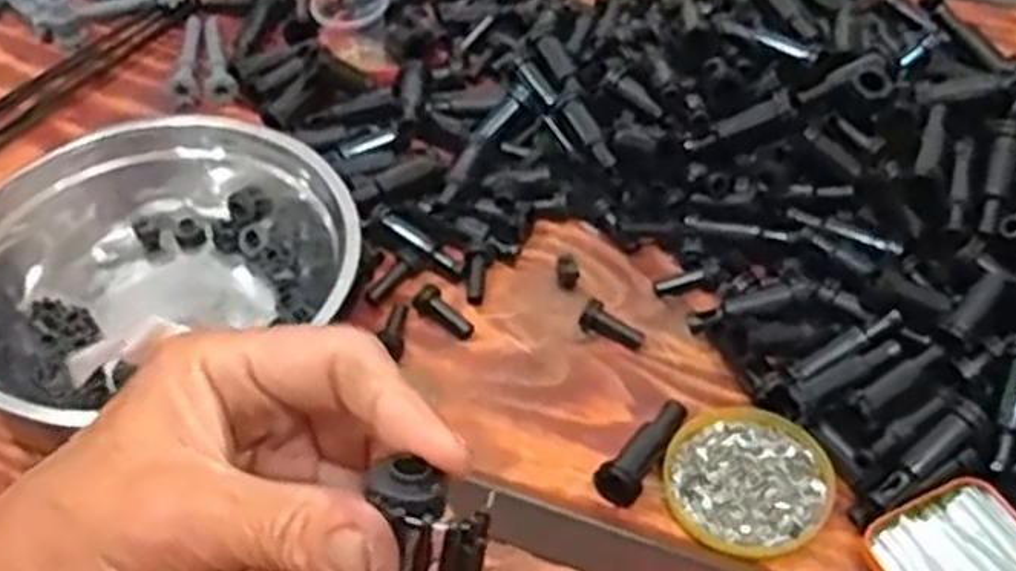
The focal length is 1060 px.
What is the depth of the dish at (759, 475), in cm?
54.4
